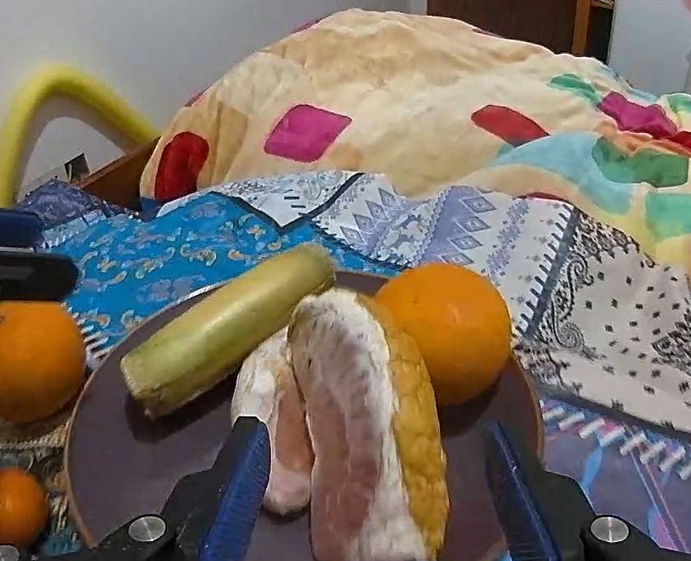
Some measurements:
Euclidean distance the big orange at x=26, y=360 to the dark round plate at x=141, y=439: 7cm.
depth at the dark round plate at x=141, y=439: 20cm.
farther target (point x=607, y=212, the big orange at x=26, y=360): Point x=607, y=212.
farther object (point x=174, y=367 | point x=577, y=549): Point x=174, y=367.
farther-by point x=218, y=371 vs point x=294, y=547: 5cm.
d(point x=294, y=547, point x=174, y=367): 9cm.
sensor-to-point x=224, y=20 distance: 152cm.
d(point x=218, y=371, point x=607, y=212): 36cm.
